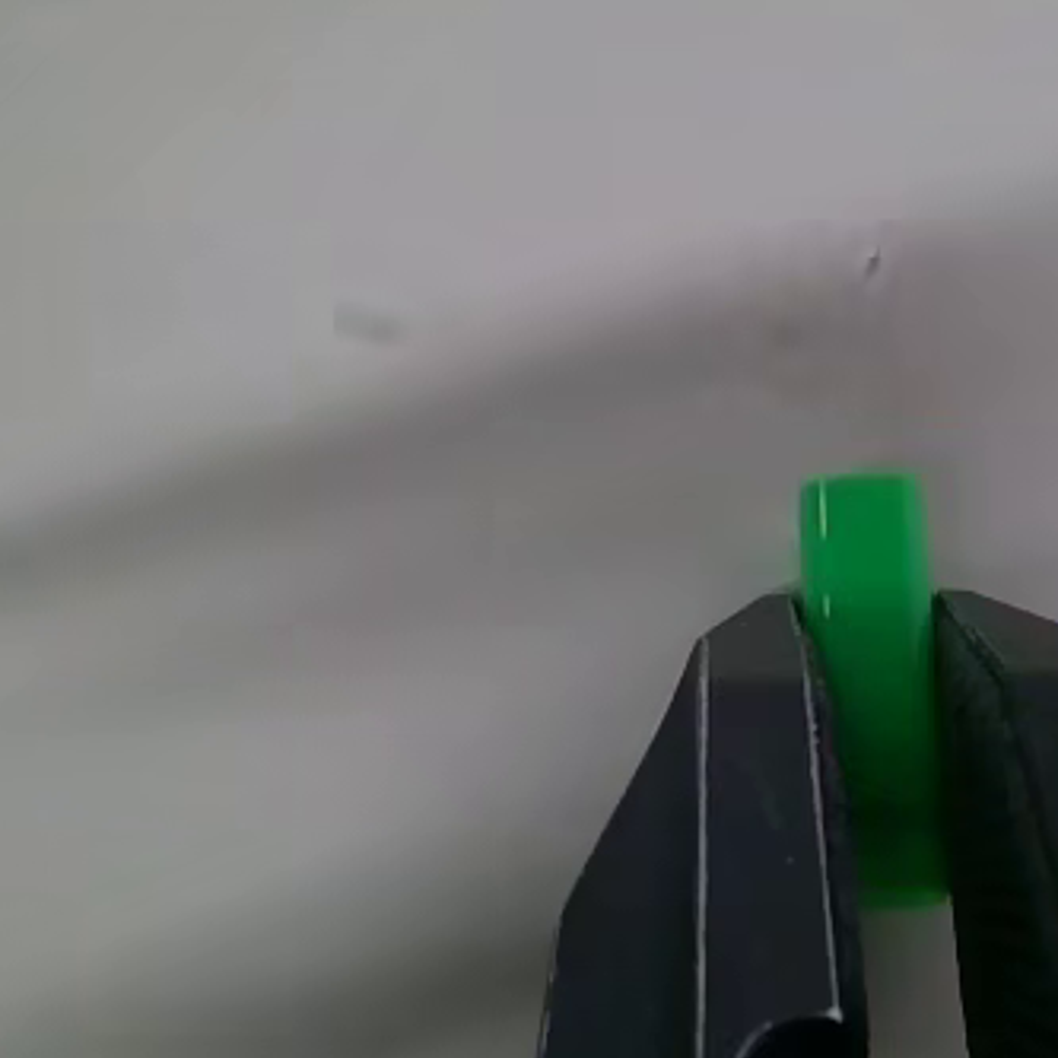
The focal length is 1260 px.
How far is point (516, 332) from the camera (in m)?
0.120
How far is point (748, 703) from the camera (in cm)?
7.5
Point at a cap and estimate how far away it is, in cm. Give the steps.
Position in the image: (865, 576)
Endpoints: (862, 475), (880, 907)
Size in pixels = √((880 - 862)² + (907 - 475)²) = 432 px
Actual size ≈ 3.2 cm
Distance from the camera = focal length · actual size / size in pixels = 1260 · 3.2 / 432 = 9.3 cm
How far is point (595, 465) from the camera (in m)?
0.116
